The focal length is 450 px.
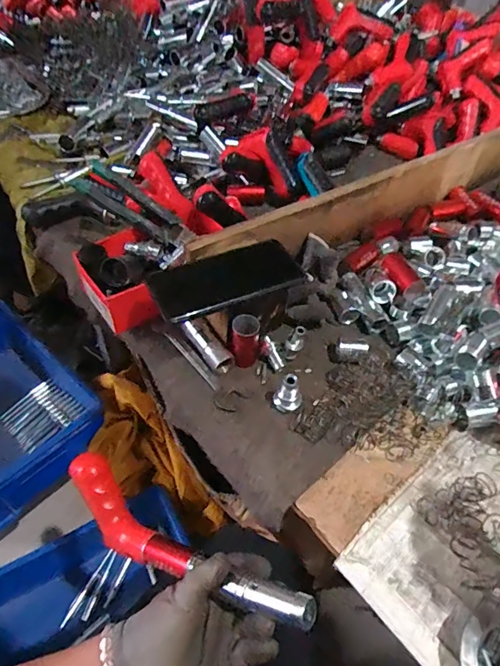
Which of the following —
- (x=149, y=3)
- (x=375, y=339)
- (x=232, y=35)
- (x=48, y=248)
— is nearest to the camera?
(x=375, y=339)

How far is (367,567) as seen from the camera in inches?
14.95

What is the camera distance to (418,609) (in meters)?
0.368

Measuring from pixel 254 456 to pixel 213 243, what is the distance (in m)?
0.242

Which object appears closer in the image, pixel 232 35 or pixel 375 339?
pixel 375 339

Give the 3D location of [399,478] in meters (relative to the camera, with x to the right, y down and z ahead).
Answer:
(0.150, 0.147, 0.448)

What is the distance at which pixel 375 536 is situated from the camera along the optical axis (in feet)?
1.327

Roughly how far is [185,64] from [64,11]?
447 mm

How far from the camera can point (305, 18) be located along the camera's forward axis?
86.4cm

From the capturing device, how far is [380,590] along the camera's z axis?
0.371 metres

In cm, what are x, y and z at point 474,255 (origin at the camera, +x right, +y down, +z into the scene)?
(32.7, -11.2, 65.6)

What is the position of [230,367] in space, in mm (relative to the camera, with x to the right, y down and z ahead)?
(-22, 40, 515)

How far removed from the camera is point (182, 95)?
0.857 m

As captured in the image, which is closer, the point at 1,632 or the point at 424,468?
the point at 424,468

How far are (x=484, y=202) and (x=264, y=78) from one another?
0.489 metres

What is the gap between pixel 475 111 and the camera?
857mm

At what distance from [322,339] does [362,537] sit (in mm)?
234

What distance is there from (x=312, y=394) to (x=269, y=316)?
0.341 ft

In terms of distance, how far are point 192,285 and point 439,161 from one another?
444mm

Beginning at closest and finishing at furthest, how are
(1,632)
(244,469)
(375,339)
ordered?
(244,469) < (375,339) < (1,632)

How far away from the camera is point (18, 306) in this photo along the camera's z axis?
119.9 cm

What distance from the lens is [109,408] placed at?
87.4 centimetres

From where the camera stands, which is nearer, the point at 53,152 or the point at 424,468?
the point at 424,468
